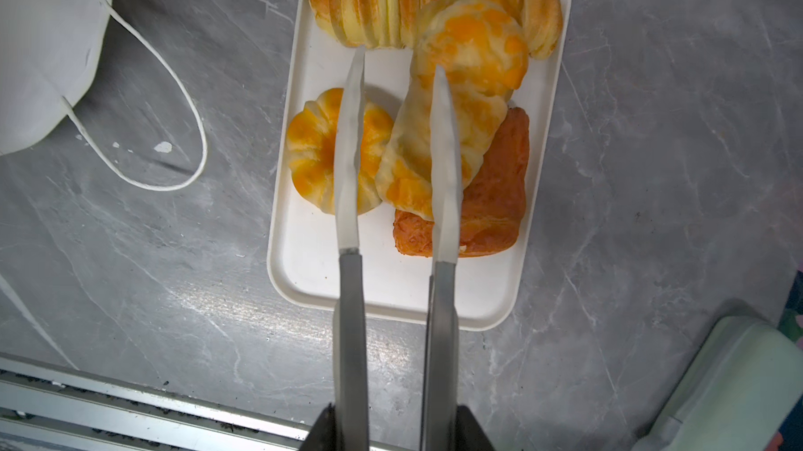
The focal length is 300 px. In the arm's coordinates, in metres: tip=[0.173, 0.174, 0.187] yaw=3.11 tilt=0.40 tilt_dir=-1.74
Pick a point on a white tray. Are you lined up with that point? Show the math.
White tray: at (391, 288)
Spot straight below the gripper: (378, 294)
Error right in the picture ≈ 0.011 m
Error up in the picture ≈ 0.004 m
Picture right, in the arm's axes = (cos(yaw), sin(yaw)) = (cos(3.11), sin(3.11)) = (-1.000, 0.032)
Picture up, in the arm's axes = (-sin(yaw), cos(yaw)) = (-0.032, -1.000)
Move = error right × picture right + error up × picture up = 0.011 × (-1.000, 0.032) + 0.004 × (-0.032, -1.000) = (-0.011, -0.004) m
Target = tip + move = (0.173, 0.174) + (-0.011, -0.004) = (0.162, 0.170) m
Length of the move = √((-0.011)² + (-0.004)²) = 0.012 m
Lined up (within 0.02 m)? 0.012 < 0.02, so yes
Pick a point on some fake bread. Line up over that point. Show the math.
Fake bread: at (480, 121)
Spot straight below the gripper: (378, 294)
Error right in the picture ≈ 0.063 m
Error up in the picture ≈ 0.120 m
Picture right, in the arm's axes = (cos(yaw), sin(yaw)) = (cos(3.11), sin(3.11)) = (-1.000, 0.032)
Picture up, in the arm's axes = (-sin(yaw), cos(yaw)) = (-0.032, -1.000)
Move = error right × picture right + error up × picture up = 0.063 × (-1.000, 0.032) + 0.120 × (-0.032, -1.000) = (-0.067, -0.118) m
Target = tip + move = (0.173, 0.174) + (-0.067, -0.118) = (0.106, 0.056) m
Length of the move = √((-0.067)² + (-0.118)²) = 0.136 m
Lined up before moving (within 0.02 m)? 0.136 ≥ 0.02, so no
